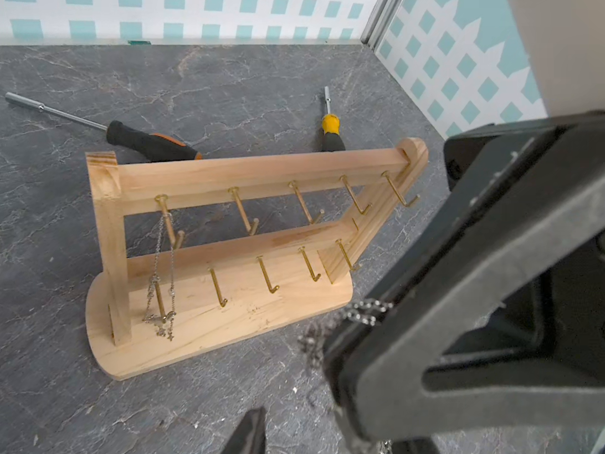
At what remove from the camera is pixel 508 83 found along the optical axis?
24.27 inches

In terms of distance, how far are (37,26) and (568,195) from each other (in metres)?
0.61

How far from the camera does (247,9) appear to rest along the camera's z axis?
62.5 centimetres

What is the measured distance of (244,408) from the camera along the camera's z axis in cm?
32.3

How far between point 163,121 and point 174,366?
0.920 ft

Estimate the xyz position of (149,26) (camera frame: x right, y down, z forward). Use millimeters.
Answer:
(-223, -276, 563)

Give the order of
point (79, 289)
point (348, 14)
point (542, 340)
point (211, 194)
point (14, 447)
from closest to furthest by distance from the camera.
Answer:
point (542, 340), point (211, 194), point (14, 447), point (79, 289), point (348, 14)

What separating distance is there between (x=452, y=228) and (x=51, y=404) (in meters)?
0.32

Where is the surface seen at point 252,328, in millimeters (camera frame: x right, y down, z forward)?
(-46, 90, 359)

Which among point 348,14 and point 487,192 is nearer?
point 487,192

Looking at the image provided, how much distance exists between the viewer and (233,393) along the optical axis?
32.8 cm

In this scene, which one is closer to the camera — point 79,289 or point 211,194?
point 211,194

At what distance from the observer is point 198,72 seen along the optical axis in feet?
1.76

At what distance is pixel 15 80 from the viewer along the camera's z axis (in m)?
0.42

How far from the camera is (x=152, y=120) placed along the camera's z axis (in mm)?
463

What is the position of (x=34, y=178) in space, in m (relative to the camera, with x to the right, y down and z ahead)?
(-0.254, -0.043, 0.373)

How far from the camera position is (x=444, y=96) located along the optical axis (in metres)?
0.72

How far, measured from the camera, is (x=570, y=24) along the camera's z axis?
0.295 feet

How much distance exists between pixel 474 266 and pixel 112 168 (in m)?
0.17

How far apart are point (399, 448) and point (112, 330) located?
29.2 cm

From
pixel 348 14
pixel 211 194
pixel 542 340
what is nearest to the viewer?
pixel 542 340

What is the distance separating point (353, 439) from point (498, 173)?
0.07m

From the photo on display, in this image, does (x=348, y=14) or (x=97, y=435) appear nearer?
(x=97, y=435)
